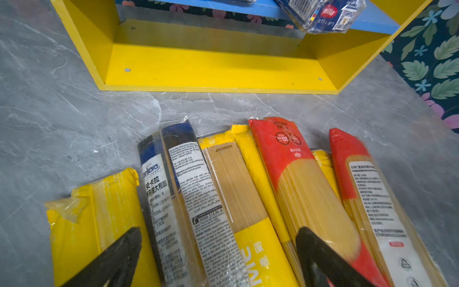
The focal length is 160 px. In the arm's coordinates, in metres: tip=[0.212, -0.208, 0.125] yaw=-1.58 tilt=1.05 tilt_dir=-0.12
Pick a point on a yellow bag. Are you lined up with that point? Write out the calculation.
Yellow bag: at (91, 217)
Spot straight below the gripper: (203, 244)
Error right in the image ≈ -0.112 m
Error up in the image ≈ 0.023 m
Image right, in the arm's axes = (cos(yaw), sin(yaw)) = (cos(-1.58), sin(-1.58)) = (-0.009, -1.000)
Image up, in the arm's axes = (-sin(yaw), cos(yaw)) = (1.000, -0.009)
Move = error right × image right + error up × image up = -0.112 × (-0.009, -1.000) + 0.023 × (1.000, -0.009) = (0.024, 0.112) m
Goal = tip + move = (0.212, -0.208) + (0.024, 0.112) = (0.236, -0.096) m
Distance to move = √(0.024² + 0.112²) = 0.115 m
Lined up (within 0.02 m)? 0.115 ≥ 0.02, so no
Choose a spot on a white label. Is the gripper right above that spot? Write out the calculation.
White label: at (404, 263)
Spot straight below the gripper: (203, 244)
Error right in the image ≈ 0.212 m
Error up in the image ≈ -0.017 m
Image right, in the arm's axes = (cos(yaw), sin(yaw)) = (cos(-1.58), sin(-1.58)) = (-0.009, -1.000)
Image up, in the arm's axes = (-sin(yaw), cos(yaw)) = (1.000, -0.009)
Move = error right × image right + error up × image up = 0.212 × (-0.009, -1.000) + (-0.017) × (1.000, -0.009) = (-0.019, -0.212) m
Goal = tip + move = (0.212, -0.208) + (-0.019, -0.212) = (0.193, -0.420) m
Distance to move = √((-0.019)² + (-0.212)²) = 0.213 m
Lined up (within 0.02 m)? 0.213 ≥ 0.02, so no
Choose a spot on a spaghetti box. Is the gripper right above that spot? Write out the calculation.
Spaghetti box: at (330, 16)
Spot straight below the gripper: (203, 244)
Error right in the image ≈ 0.118 m
Error up in the image ≈ 0.199 m
Image right, in the arm's axes = (cos(yaw), sin(yaw)) = (cos(-1.58), sin(-1.58)) = (-0.009, -1.000)
Image up, in the arm's axes = (-sin(yaw), cos(yaw)) = (1.000, -0.009)
Move = error right × image right + error up × image up = 0.118 × (-0.009, -1.000) + 0.199 × (1.000, -0.009) = (0.198, -0.120) m
Goal = tip + move = (0.212, -0.208) + (0.198, -0.120) = (0.410, -0.328) m
Distance to move = √(0.198² + (-0.120)²) = 0.232 m
Lined up (within 0.02 m)? 0.232 ≥ 0.02, so no
